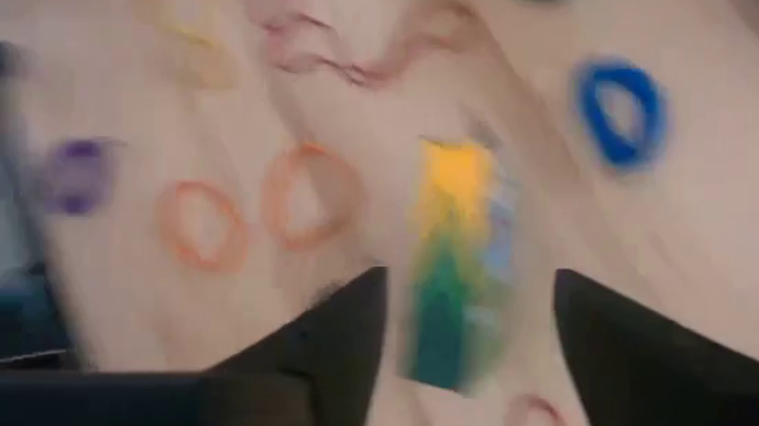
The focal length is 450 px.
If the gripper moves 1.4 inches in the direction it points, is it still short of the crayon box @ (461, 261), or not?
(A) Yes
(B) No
(A) Yes
